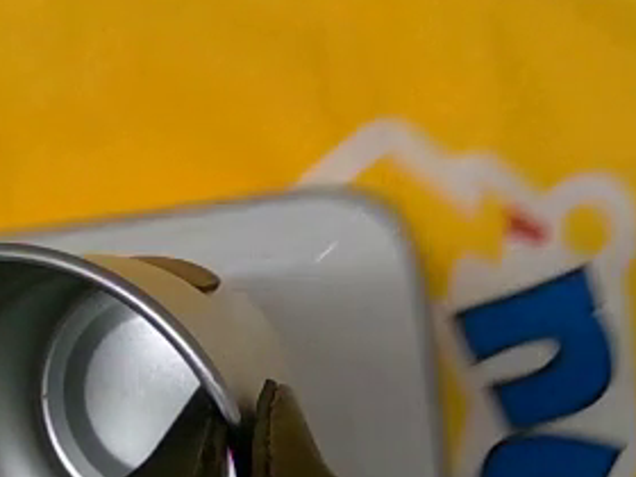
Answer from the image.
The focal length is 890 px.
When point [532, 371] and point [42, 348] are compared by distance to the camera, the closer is point [42, 348].
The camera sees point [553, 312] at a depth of 11.0 inches.
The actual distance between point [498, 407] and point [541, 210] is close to 2.5 inches.
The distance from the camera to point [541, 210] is 11.0 inches.
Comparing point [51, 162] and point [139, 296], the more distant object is point [51, 162].
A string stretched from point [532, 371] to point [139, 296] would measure 7.0 inches.
